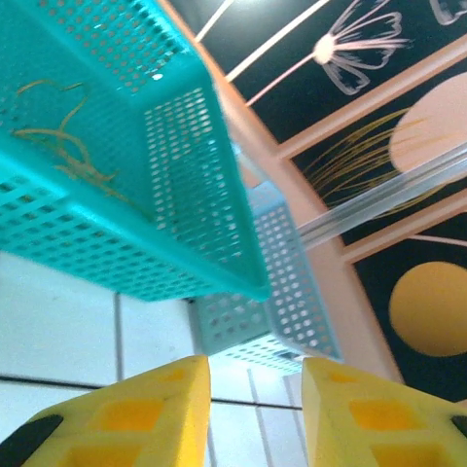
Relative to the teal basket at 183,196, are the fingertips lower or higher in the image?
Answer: lower
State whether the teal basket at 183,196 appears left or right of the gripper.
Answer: left
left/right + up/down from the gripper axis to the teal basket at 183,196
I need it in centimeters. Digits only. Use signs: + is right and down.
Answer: (-7.0, 6.5)
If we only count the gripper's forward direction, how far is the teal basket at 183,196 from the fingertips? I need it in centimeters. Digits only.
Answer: 29.8
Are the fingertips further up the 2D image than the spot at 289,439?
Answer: yes
